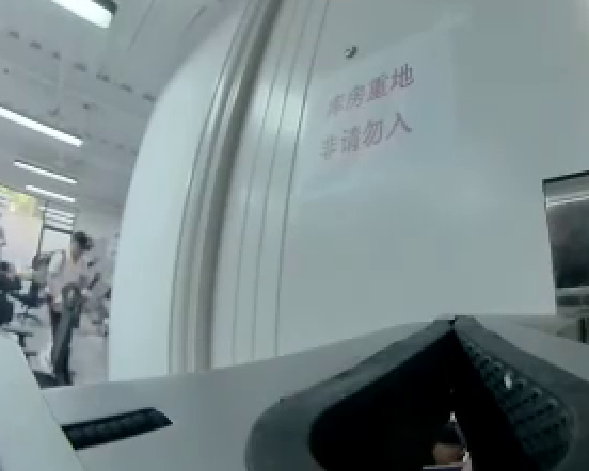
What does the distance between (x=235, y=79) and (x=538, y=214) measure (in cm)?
82.6

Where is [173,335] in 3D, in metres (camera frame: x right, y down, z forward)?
(-0.286, 0.232, 0.809)

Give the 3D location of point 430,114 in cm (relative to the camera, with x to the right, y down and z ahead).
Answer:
(15.6, -14.7, 34.7)

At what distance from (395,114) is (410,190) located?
0.387 ft

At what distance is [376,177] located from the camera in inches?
16.06

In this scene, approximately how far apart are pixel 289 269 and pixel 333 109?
0.880 feet

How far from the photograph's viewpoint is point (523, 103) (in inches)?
9.65

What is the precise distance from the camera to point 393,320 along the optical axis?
14.01 inches

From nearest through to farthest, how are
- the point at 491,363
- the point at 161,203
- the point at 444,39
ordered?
the point at 491,363
the point at 444,39
the point at 161,203

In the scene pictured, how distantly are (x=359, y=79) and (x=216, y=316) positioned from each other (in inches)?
22.05

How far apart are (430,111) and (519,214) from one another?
178 mm

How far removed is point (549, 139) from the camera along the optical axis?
0.726 feet

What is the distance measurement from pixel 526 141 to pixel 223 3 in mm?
1721

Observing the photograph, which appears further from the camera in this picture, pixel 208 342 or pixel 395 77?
pixel 208 342

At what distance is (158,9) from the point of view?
1848 millimetres

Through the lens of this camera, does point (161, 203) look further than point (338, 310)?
Yes

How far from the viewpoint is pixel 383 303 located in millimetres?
372

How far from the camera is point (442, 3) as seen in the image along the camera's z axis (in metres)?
0.35

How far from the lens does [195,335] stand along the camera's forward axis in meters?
0.76

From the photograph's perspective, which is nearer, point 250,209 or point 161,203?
point 250,209

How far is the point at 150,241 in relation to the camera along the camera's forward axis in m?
1.24

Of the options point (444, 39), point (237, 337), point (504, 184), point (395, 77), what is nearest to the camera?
point (504, 184)

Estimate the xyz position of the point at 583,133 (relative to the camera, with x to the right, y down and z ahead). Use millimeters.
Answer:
(246, -84, 193)
